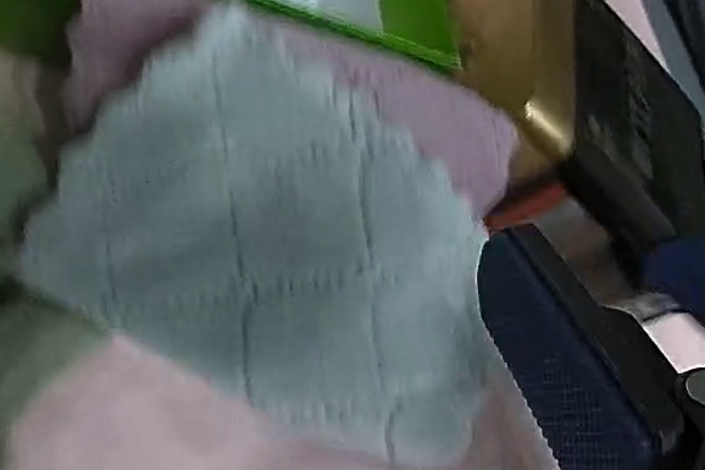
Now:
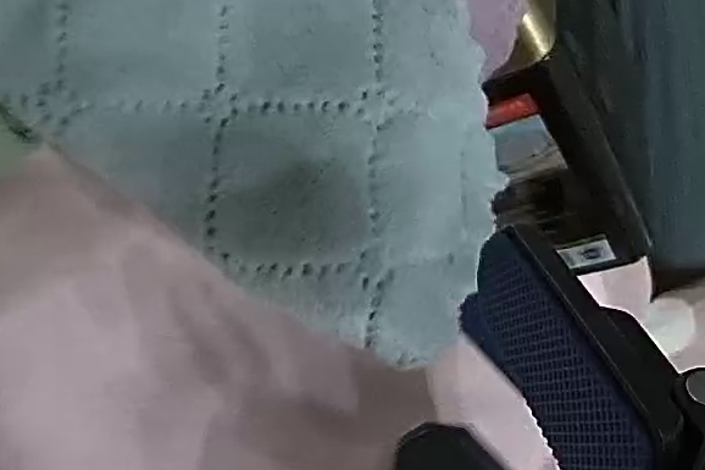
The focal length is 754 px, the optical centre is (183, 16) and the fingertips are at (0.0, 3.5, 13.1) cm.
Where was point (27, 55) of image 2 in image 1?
[85, 279]
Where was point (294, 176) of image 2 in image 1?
[310, 337]
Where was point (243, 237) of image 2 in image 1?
[275, 390]
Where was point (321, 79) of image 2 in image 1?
[321, 259]
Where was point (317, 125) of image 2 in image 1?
[323, 295]
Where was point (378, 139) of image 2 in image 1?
[376, 298]
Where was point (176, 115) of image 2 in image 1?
[209, 304]
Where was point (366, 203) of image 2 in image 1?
[372, 349]
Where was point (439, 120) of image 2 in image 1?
[429, 269]
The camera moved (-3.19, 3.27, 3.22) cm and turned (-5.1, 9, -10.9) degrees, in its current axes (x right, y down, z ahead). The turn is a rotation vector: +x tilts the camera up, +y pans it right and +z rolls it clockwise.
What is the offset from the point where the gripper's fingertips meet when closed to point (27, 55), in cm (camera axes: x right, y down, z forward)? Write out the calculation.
Same point in image 1: (85, 279)
Lens distortion: too large to triangulate
Estimated depth ~ 14.2 cm
Right of the camera = (x - centre x) * depth / focal length = (27 - 183) * 14.2 / 754 = -2.9 cm
Down from the camera = (y - centre y) * depth / focal length = (55 - 16) * 14.2 / 754 = 0.7 cm
Offset = (right, down, depth) - fingertips = (-2.9, 0.7, 14.2) - (0.0, 3.5, 13.1) = (-2.9, -2.8, 1.1) cm
Is that point where the fingertips would close? no
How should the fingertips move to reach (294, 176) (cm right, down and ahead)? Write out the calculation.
Same point in image 1: (310, 337)
Lens distortion: large, but it has little effect on this depth
Corrected for the turn = (310, 337) rotated by (5.1, -9, 10.9) degrees = (135, 265)
Parallax in x = 135 - 294 = -159 px
Pixels from centre = 135 - 183 = -48 px
Depth = (focal length * move right - pixels from centre * move ahead) / parallax = (754 * (-3.19) - (-48) * 3.22) / (-159) = (-2405.26 - (-154.56)) / (-159) = -2250.7 / (-159) = 14.2 cm
Right of the camera = (x - centre x) * depth / focal length = (294 - 183) * 14.2 / 754 = 2.1 cm
Down from the camera = (y - centre y) * depth / focal length = (176 - 16) * 14.2 / 754 = 3.0 cm
Offset = (right, down, depth) - fingertips = (2.1, 3.0, 14.2) - (0.0, 3.5, 13.1) = (2.1, -0.5, 1.1) cm
Is that point where the fingertips would close? maybe
